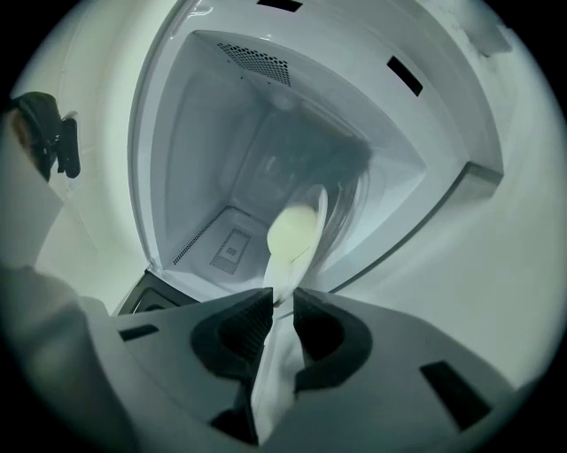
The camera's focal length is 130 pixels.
| front-most of the surface at 363,190, the surface at 246,154 | surface at 363,190 |
| more remote of the surface at 287,132 and the surface at 327,228 | surface at 287,132 |
| farther of the surface at 395,299 and the surface at 249,242 | surface at 249,242 |
| est. distance the surface at 395,299 to the surface at 327,228 (inches) | 3.7 |
